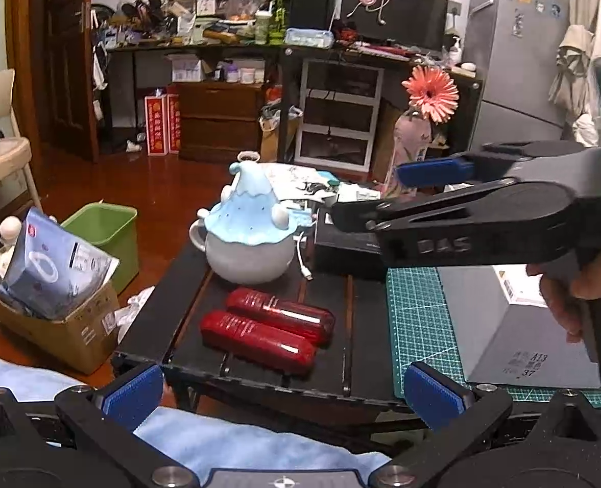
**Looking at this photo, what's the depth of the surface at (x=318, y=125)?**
Around 216.0 cm.

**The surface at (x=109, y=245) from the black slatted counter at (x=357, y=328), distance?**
Around 85.0 cm.

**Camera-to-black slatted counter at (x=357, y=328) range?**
Around 41.7 cm.

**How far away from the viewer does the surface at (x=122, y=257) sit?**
Around 109.2 cm.

